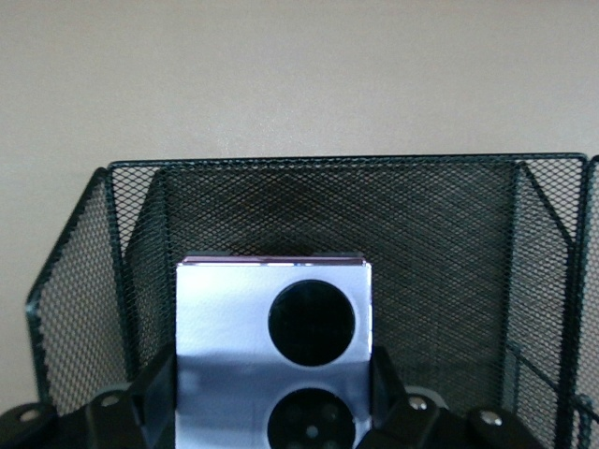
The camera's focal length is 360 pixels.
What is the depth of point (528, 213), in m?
0.24
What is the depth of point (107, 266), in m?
0.17
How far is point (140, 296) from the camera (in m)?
0.21
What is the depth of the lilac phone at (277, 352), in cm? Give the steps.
Real span ~ 7.4 cm
Endpoints: (176, 352), (372, 352)
Span in the image = 372 - 176 = 196 px
Depth = focal length * real span / span in the image = 360 * 7.4 / 196 = 13.6 cm
